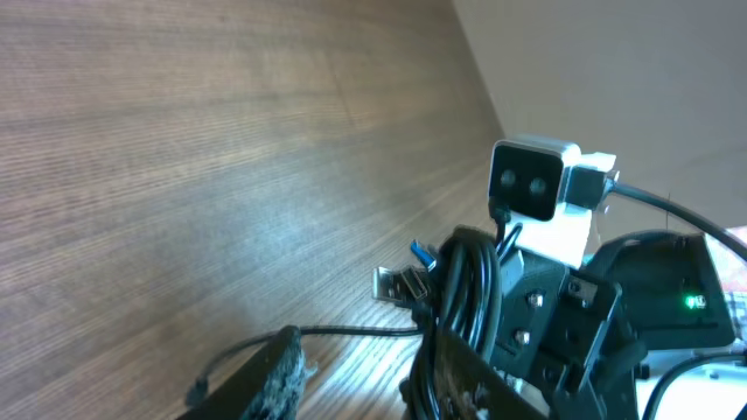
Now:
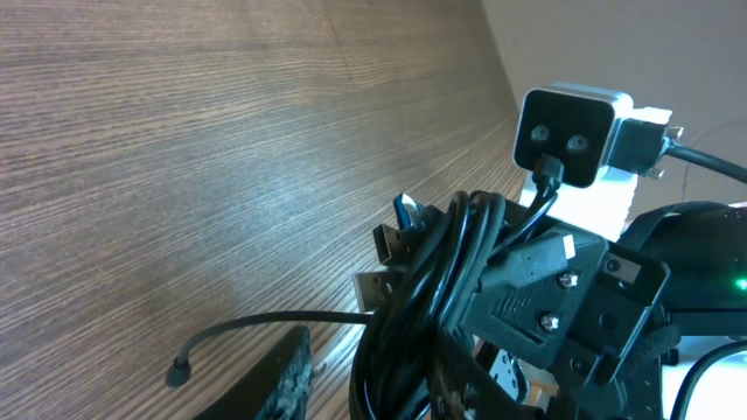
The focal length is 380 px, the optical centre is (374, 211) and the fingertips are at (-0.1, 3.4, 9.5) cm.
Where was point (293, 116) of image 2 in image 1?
[300, 156]
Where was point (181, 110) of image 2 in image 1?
[204, 154]
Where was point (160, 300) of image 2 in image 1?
[184, 323]
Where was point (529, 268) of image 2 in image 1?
[503, 290]
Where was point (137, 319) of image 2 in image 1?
[164, 339]
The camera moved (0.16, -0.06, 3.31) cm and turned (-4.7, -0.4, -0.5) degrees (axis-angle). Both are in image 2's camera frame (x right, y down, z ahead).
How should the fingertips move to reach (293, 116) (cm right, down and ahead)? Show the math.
Same point in image 1: (300, 156)
Lens distortion: small
Corrected for the turn = (300, 156) rotated by (4.7, 0.4, 0.5) degrees = (302, 123)
Shift in x = 302 - 293 = 9 px, too small to triangulate
Estimated depth: about 32.0 cm
Right of the camera = (x - centre x) * depth / focal length = (293 - 374) * 32.0 / 380 = -6.8 cm
Down from the camera = (y - centre y) * depth / focal length = (116 - 211) * 32.0 / 380 = -8.0 cm
From the fingertips = (right, down, depth) - fingertips = (-6.8, -8.0, 32.0) - (-0.1, 3.4, 9.5) = (-6.7, -11.4, 22.5) cm
Between the fingers? no
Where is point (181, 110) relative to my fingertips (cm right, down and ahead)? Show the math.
Same point in image 1: (204, 154)
Lens distortion: small
Corrected for the turn = (204, 154) rotated by (4.7, 0.4, 0.5) degrees = (205, 120)
Shift in x = 205 - 181 = 24 px
Pixels from centre = 205 - 374 = -169 px
Depth = (focal length * move right - pixels from centre * move ahead) / shift = (380 * 0.16 - (-169) * 3.31) / 24 = (60.8 - (-559.39)) / 24 = 620.19 / 24 = 25.8 cm
Right of the camera = (x - centre x) * depth / focal length = (181 - 374) * 25.8 / 380 = -13.1 cm
Down from the camera = (y - centre y) * depth / focal length = (110 - 211) * 25.8 / 380 = -6.9 cm
From the fingertips = (right, down, depth) - fingertips = (-13.1, -6.9, 25.8) - (-0.1, 3.4, 9.5) = (-13.0, -10.3, 16.3) cm
Between the fingers? no
